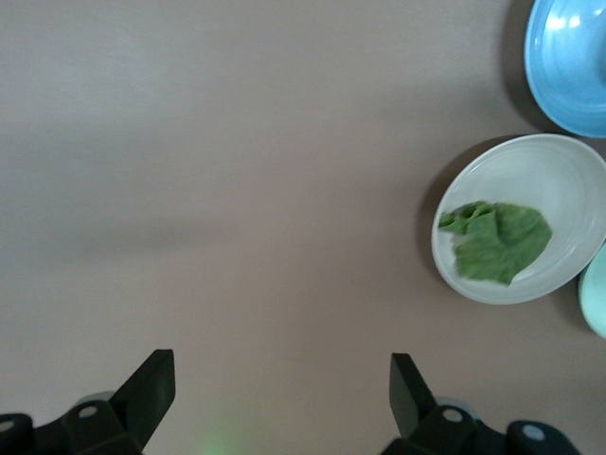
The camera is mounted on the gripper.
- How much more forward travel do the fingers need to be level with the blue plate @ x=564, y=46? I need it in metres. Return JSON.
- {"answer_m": 0.202}
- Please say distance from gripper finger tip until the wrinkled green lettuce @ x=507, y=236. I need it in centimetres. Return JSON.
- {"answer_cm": 34.7}
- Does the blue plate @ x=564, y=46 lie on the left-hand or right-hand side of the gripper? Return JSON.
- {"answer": "right"}
